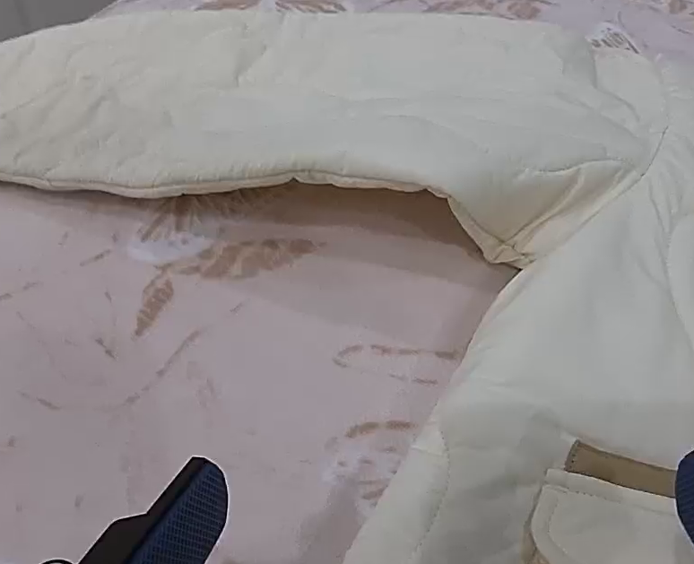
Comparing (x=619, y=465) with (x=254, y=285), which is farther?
(x=254, y=285)

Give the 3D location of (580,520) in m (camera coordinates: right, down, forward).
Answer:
(0.066, 0.070, 0.139)

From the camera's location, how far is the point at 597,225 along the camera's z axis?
200mm

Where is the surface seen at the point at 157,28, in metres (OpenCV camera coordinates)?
(-0.132, -0.166, 0.326)

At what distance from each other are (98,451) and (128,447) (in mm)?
13

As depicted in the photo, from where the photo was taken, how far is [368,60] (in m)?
0.283

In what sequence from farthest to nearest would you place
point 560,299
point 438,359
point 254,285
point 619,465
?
point 254,285
point 438,359
point 560,299
point 619,465

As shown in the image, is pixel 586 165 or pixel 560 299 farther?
pixel 586 165

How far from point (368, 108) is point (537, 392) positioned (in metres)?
0.147

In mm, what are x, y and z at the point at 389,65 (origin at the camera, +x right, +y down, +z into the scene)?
(19, -114, 276)

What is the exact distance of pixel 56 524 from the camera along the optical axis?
0.166 metres

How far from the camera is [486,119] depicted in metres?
0.221

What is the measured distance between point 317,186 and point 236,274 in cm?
6.1

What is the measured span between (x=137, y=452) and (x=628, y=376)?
0.573ft

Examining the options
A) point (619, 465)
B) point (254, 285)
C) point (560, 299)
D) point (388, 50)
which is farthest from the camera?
point (388, 50)

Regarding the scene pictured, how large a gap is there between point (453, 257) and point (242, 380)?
101 millimetres

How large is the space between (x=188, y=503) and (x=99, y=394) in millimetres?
120

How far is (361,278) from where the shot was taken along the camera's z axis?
229 mm

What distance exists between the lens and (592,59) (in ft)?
0.950

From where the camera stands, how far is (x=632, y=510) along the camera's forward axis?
139 millimetres

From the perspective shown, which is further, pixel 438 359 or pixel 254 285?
pixel 254 285

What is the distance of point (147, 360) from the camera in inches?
8.17

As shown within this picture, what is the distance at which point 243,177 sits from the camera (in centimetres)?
21.5
